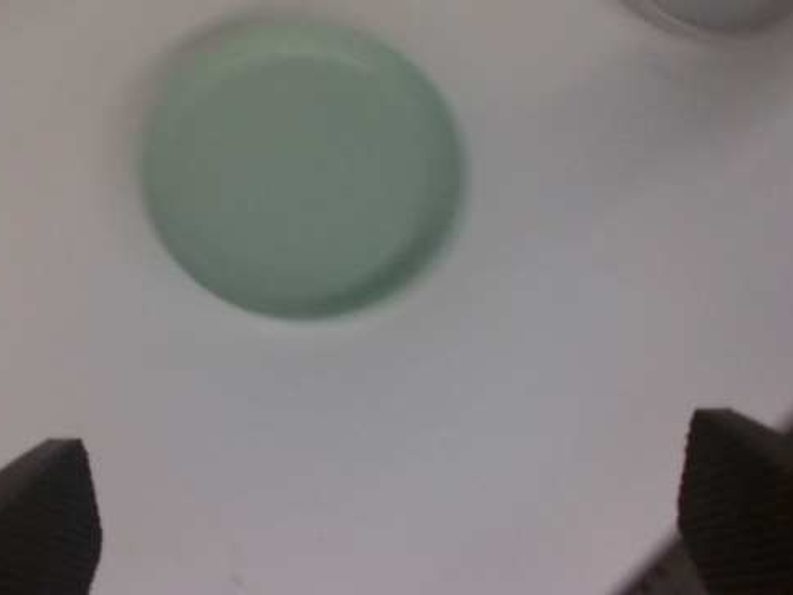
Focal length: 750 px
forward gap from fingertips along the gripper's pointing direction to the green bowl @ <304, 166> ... 14 in.
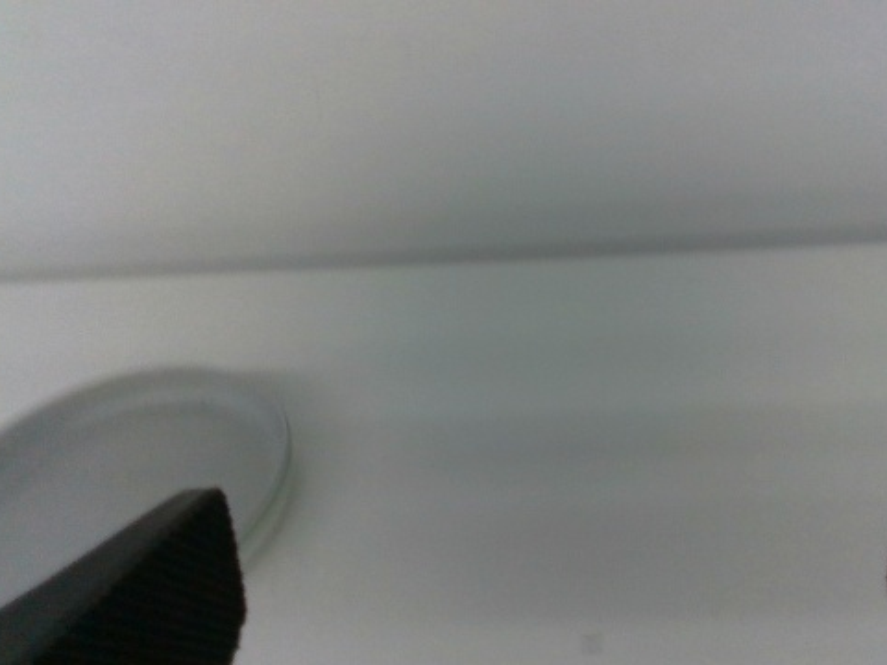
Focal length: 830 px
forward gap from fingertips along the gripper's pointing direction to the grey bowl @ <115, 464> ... 12 in.
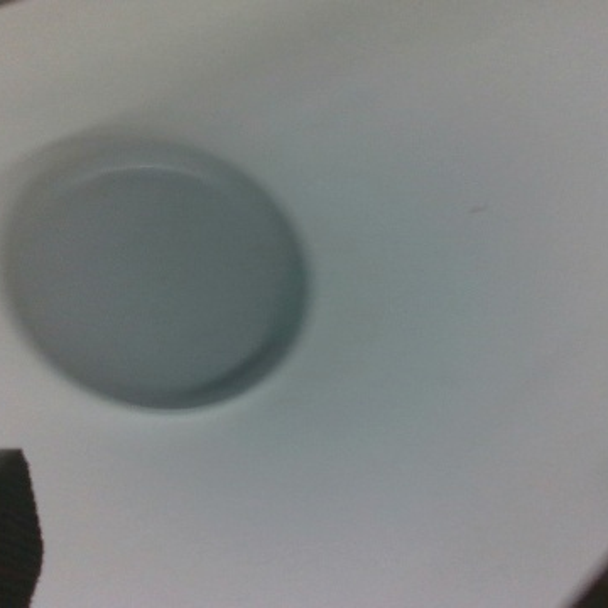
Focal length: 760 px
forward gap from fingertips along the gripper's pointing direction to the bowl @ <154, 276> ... 14 in.
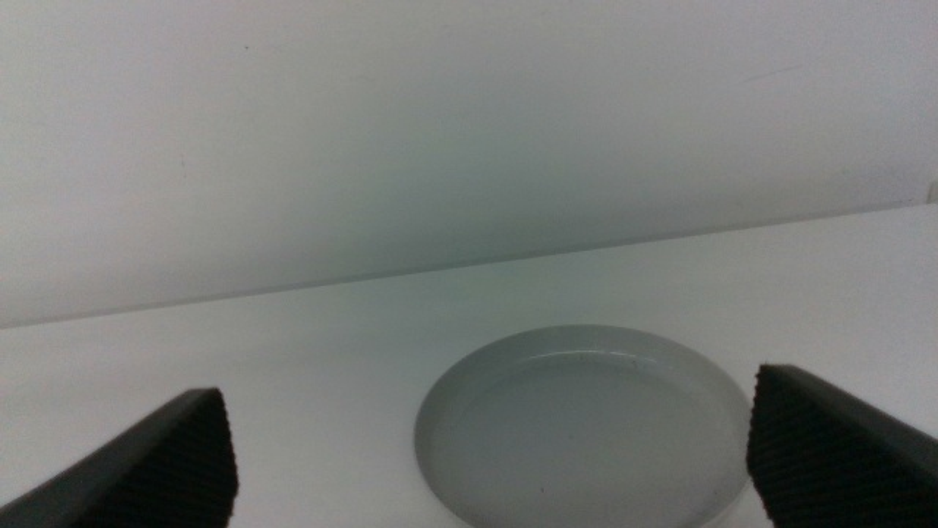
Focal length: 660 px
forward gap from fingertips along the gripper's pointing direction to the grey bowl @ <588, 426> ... 10 in.
